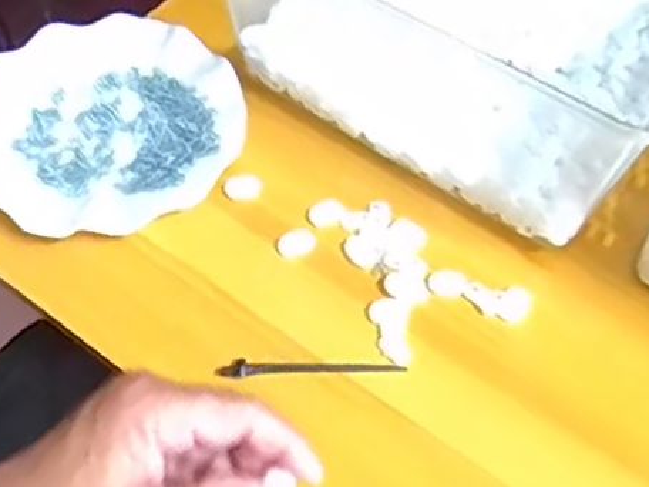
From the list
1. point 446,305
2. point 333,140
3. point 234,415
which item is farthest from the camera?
point 333,140

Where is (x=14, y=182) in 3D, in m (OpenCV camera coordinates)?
(-0.197, -0.038, 0.521)

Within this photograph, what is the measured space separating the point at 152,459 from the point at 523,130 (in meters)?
0.344

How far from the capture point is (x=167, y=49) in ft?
1.944

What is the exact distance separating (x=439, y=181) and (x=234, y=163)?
0.133m

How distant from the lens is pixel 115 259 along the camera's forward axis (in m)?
0.509

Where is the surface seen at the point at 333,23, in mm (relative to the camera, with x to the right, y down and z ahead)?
(7, -156, 590)

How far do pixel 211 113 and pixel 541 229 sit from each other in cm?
22.9

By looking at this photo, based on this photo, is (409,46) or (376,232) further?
(409,46)

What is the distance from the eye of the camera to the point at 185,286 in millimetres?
505

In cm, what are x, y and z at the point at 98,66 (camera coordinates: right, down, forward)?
(-16.1, -12.7, 58.9)

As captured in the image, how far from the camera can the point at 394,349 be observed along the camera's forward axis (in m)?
0.482

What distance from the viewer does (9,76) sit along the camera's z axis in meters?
0.567

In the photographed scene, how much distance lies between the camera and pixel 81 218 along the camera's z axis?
51.3 centimetres

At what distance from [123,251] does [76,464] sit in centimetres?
20.7

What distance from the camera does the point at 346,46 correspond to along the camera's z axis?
0.584 meters

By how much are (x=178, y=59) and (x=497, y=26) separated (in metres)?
0.235

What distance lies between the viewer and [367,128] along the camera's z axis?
1.797 ft

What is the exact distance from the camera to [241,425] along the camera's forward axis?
1.124 feet

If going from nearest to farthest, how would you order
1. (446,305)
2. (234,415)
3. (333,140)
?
(234,415) < (446,305) < (333,140)

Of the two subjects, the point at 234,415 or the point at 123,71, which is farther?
the point at 123,71

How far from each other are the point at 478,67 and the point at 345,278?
18.7 centimetres

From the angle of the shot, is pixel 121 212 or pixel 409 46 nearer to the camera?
pixel 121 212
